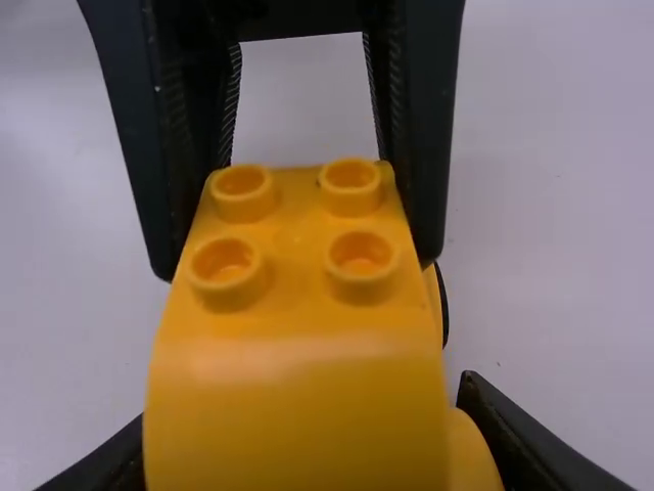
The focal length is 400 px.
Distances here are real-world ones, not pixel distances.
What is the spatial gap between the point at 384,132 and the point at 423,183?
0.085 ft

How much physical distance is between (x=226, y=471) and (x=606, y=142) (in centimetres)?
19.1

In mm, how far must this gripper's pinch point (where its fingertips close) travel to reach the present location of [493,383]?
44

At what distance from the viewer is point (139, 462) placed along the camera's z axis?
0.201 feet

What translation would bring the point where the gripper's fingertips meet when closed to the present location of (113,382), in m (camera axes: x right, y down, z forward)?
(-0.061, 0.003, 0.018)

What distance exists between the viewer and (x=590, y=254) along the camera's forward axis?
5.13 inches

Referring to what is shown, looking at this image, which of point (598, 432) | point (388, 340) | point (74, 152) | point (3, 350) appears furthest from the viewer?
point (74, 152)

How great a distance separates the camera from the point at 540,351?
0.110 meters

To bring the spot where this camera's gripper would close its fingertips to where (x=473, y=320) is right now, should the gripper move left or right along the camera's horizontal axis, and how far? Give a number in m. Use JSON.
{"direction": "right", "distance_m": 0.042}

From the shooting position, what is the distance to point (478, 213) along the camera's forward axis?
0.146m

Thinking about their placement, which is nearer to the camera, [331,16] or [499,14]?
[331,16]

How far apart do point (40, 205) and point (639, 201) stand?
0.771 feet

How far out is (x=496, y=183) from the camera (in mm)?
156

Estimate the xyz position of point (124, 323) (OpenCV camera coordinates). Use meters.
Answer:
(-0.064, 0.023, 0.125)

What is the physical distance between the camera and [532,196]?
150mm

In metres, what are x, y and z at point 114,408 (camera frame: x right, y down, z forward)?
(-0.058, 0.043, 0.108)

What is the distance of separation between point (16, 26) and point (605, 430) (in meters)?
0.428

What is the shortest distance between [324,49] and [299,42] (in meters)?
0.021

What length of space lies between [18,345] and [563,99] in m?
0.243

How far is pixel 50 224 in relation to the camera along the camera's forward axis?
158mm

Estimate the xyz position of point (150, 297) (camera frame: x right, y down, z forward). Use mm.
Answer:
(-58, 15, 131)

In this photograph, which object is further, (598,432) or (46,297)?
(46,297)

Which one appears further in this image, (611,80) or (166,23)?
(611,80)

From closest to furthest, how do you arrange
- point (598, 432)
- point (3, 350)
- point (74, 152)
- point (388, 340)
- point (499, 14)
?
point (388, 340)
point (598, 432)
point (3, 350)
point (74, 152)
point (499, 14)

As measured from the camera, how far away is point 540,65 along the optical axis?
0.705ft

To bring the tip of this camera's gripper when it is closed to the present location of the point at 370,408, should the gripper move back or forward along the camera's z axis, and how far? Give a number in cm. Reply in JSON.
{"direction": "back", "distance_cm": 4.6}

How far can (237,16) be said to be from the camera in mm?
106
